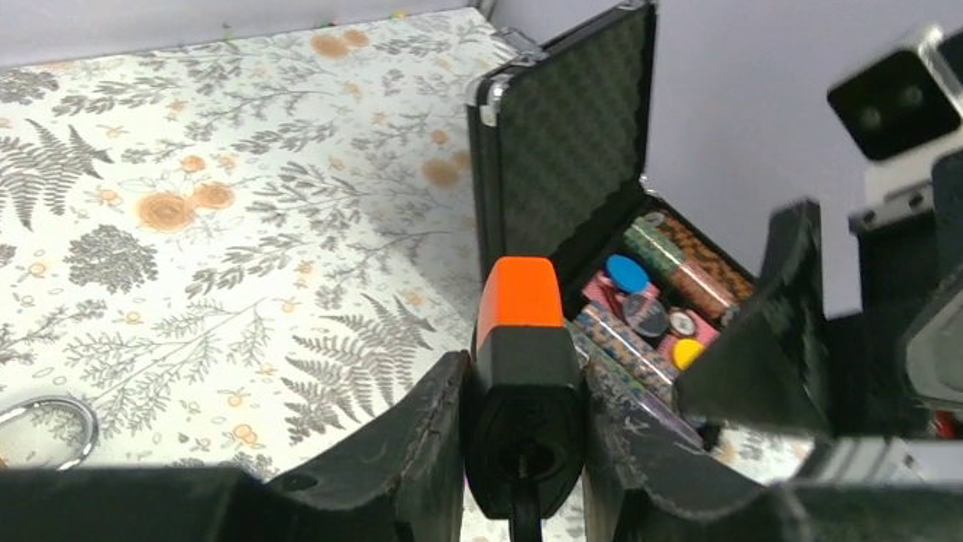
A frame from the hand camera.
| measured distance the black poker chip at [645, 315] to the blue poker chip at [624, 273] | 5 cm |
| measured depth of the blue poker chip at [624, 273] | 66 cm |
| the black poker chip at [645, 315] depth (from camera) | 64 cm |
